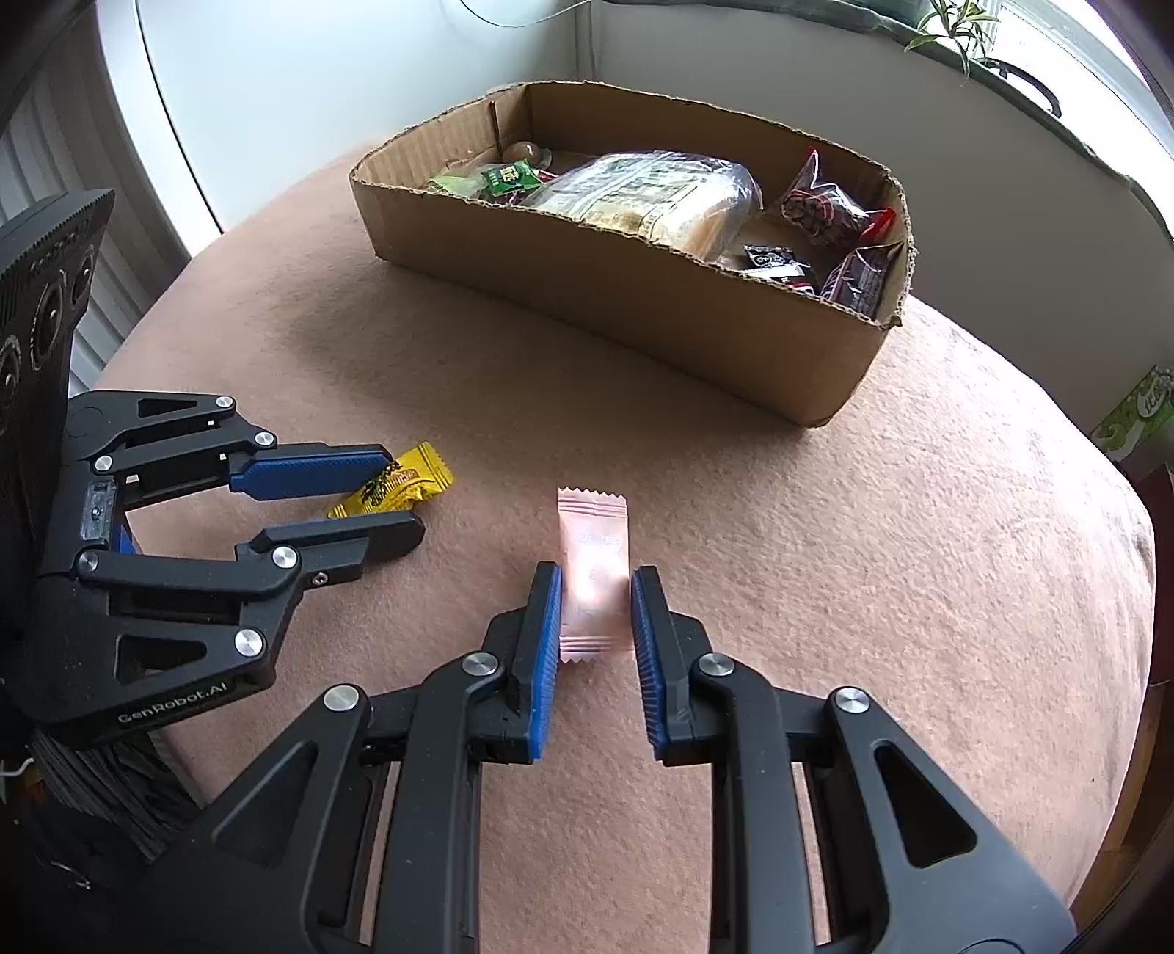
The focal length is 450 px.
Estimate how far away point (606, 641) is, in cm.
11.6
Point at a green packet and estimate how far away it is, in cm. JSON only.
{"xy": [507, 177], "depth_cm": 18.9}
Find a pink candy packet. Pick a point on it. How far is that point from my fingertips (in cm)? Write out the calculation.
Where the fingertips would meet: pixel (594, 589), depth ≈ 12.9 cm
Pink candy packet: pixel (591, 569), depth ≈ 12.2 cm
Ahead = object depth - fingertip depth = 12.2 - 12.9 = -0.7 cm
Right of the fingertips ≈ -0.1 cm
Down from the fingertips ≈ -0.8 cm
Straight-line distance = √(ahead² + right² + down²) = √((-0.7)² + (-0.1)² + (-0.8)²) = 1.1 cm
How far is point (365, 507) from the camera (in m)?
0.143
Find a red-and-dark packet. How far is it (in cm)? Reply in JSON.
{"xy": [822, 206], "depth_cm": 17.9}
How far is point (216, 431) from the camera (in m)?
0.113
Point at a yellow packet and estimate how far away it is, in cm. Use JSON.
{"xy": [400, 485], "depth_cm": 14.0}
